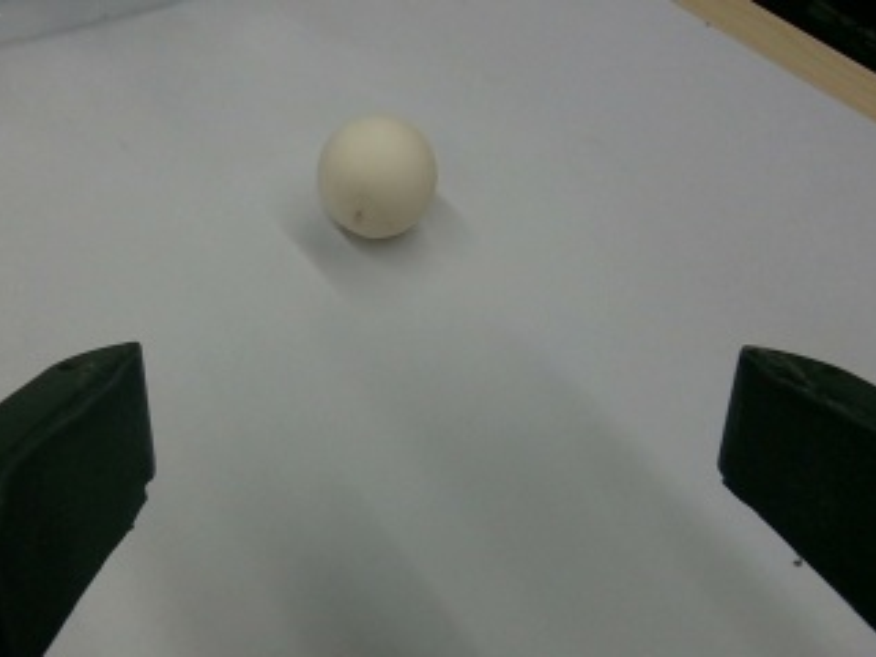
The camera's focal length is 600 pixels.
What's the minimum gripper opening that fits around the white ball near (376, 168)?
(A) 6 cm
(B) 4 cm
B
